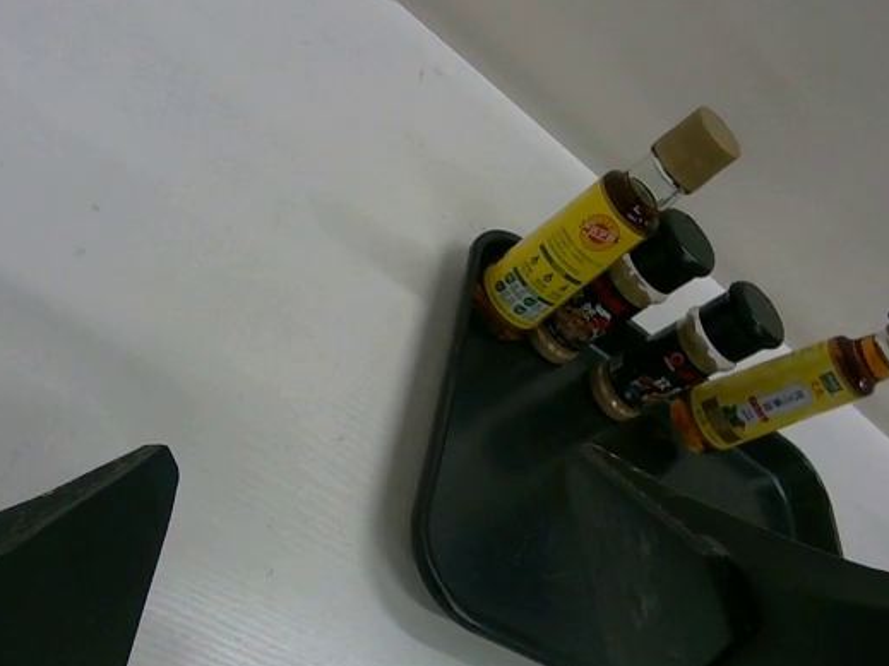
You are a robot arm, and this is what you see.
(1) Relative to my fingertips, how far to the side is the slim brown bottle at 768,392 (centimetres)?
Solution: Right by 22cm
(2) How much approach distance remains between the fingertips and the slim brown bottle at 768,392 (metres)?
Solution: 0.15m
